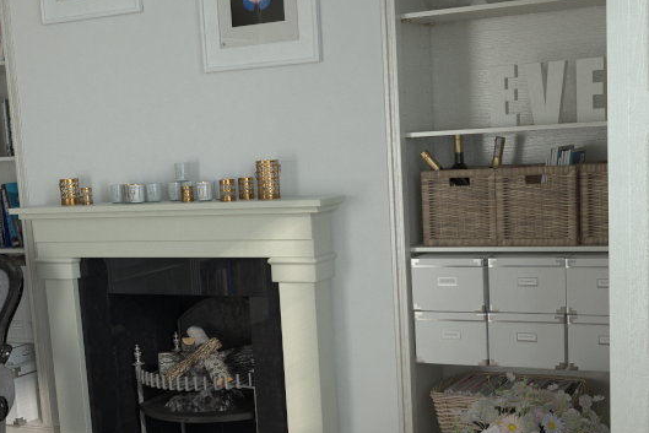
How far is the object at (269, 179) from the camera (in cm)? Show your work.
Opposite edges: (267, 159), (268, 200)
Actual size ≈ 14.8 cm
Size in the image = sqrt((268 - 267)^2 + (200 - 159)^2) = 41 px
Focal length ≈ 1090 px
Depth = focal length * actual size / size in the image = 1090 * 14.8 / 41 = 393.5 cm
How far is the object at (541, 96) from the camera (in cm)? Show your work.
Opposite edges: (490, 94), (605, 88)
Actual size ≈ 39.4 cm
Size in the image = sqrt((605 - 490)^2 + (94 - 88)^2) = 115 px
Depth = focal length * actual size / size in the image = 1090 * 39.4 / 115 = 373.4 cm
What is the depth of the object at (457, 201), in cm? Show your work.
Opposite edges: (457, 168), (457, 246)
Actual size ≈ 27.8 cm
Size in the image = 246 - 168 = 78 px
Depth = focal length * actual size / size in the image = 1090 * 27.8 / 78 = 388.5 cm
